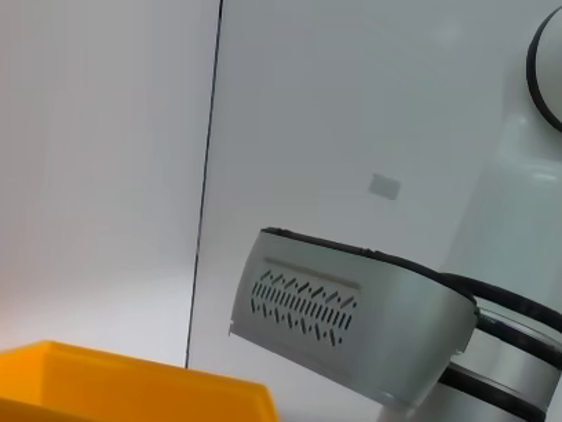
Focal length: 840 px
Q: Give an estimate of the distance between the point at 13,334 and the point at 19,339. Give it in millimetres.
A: 10 mm.
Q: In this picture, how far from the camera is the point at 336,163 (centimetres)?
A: 87.8 cm.
